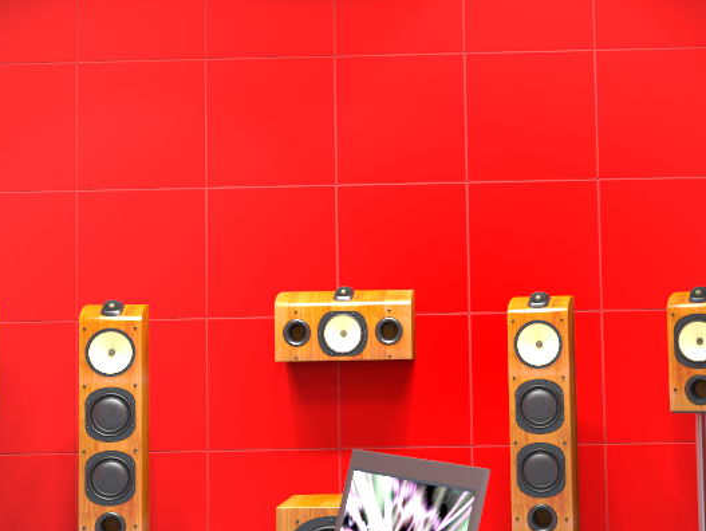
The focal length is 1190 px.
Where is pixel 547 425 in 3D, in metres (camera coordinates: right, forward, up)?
(0.64, 3.89, -0.53)

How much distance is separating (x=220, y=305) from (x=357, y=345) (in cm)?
61

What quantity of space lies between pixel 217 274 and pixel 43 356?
0.73 meters

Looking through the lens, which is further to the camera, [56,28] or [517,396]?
[56,28]

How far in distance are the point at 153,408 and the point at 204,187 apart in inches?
33.9

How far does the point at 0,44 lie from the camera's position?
4.75 meters

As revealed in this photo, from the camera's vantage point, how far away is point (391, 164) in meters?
4.55

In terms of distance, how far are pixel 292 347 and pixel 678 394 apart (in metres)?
1.37

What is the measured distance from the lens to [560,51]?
14.8ft

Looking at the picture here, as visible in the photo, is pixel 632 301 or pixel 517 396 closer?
pixel 517 396

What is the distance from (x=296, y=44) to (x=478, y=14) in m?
0.71

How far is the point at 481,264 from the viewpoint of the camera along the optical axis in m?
4.49

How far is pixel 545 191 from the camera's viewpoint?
14.7ft

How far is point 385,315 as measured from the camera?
4280mm

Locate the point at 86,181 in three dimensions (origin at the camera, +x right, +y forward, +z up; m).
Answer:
(-1.02, 4.67, 0.32)

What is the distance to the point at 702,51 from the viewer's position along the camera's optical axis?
4.45m

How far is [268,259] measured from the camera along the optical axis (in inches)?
180

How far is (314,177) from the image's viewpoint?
458 centimetres

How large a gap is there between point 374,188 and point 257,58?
0.68 meters

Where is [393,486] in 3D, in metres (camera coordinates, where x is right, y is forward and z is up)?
(0.05, 1.40, -0.26)

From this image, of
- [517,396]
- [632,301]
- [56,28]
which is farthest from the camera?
[56,28]

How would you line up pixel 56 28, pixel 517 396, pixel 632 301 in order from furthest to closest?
pixel 56 28 > pixel 632 301 > pixel 517 396

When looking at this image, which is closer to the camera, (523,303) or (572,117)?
(523,303)
